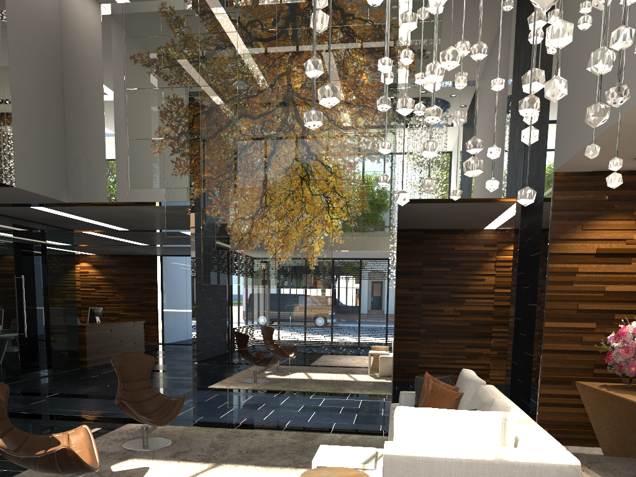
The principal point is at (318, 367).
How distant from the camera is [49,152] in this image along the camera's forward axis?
23.3ft

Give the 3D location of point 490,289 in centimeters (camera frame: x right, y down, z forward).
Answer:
(313, -140, 968)

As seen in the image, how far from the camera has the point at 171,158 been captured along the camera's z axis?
634cm

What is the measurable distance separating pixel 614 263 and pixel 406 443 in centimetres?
368

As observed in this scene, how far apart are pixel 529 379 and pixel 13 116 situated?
682 cm

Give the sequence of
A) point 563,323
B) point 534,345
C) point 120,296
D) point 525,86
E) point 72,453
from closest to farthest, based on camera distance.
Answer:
point 525,86 → point 72,453 → point 563,323 → point 534,345 → point 120,296

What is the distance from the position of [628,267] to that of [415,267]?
15.5 feet

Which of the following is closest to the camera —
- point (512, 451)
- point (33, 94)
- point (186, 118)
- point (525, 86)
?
point (525, 86)

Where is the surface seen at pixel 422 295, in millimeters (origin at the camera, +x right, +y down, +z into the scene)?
(1918, -1313, 9871)

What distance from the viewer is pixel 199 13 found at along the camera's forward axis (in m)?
6.09

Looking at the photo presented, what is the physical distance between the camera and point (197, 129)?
625 cm

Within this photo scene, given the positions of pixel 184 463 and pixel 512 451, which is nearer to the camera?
pixel 512 451

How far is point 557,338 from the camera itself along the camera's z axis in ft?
18.1

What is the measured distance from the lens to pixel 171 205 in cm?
640

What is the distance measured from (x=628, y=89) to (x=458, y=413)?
2378 millimetres

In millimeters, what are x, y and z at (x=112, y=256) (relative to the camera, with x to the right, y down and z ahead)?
(-6452, -3477, 16781)

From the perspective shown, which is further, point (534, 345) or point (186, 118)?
point (186, 118)

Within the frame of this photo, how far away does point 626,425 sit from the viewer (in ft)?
17.1

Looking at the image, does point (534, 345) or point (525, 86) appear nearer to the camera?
point (525, 86)

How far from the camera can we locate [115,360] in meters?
5.44

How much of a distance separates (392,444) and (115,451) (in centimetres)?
321

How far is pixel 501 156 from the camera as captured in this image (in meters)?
6.67

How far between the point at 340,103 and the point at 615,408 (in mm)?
4338
